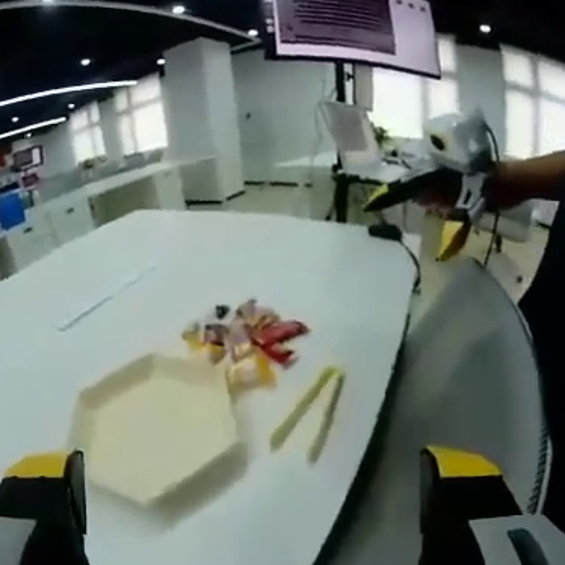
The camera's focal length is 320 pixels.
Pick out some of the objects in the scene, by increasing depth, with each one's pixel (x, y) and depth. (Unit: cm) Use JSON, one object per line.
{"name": "beige hexagonal tray", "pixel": [153, 423], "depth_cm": 36.3}
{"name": "yellow tongs", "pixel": [336, 376], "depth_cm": 40.8}
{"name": "wrapped candy", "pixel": [256, 369], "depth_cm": 41.7}
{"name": "wrapped candy", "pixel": [277, 352], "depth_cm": 44.4}
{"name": "wrapped candy", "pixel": [215, 352], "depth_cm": 45.5}
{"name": "wrapped candy", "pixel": [240, 343], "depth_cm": 46.2}
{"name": "wrapped candy", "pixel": [283, 331], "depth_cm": 48.2}
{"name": "wrapped candy", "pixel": [213, 333], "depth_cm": 49.7}
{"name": "wrapped candy", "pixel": [191, 334], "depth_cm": 51.3}
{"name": "wrapped candy", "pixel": [265, 318], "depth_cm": 51.6}
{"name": "wrapped candy", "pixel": [246, 311], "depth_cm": 53.2}
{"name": "monitor", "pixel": [30, 157], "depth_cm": 384.0}

